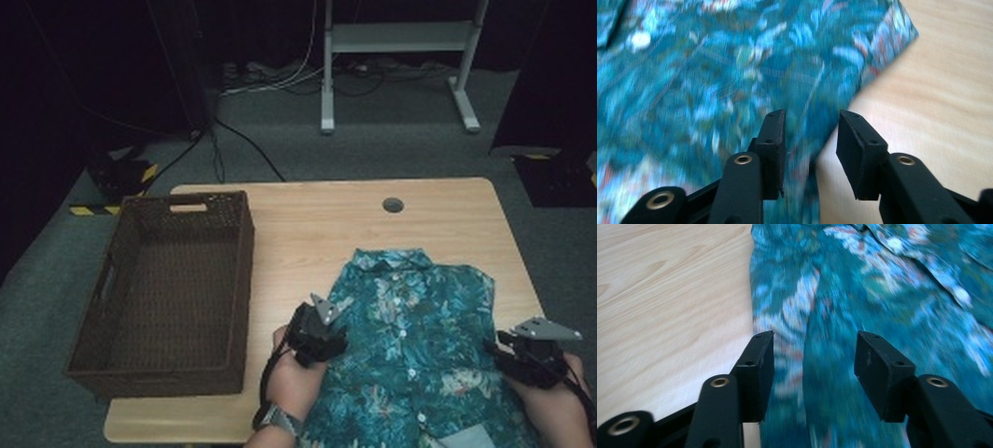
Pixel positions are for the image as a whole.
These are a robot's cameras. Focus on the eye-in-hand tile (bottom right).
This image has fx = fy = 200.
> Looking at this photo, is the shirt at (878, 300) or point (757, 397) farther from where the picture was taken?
The shirt at (878, 300).
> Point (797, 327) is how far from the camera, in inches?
5.8 in.
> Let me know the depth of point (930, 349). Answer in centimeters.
12.7 cm.
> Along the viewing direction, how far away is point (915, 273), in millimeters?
170 mm.
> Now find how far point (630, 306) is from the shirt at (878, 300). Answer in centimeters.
19.9 cm.
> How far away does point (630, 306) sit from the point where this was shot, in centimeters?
16.5 cm.
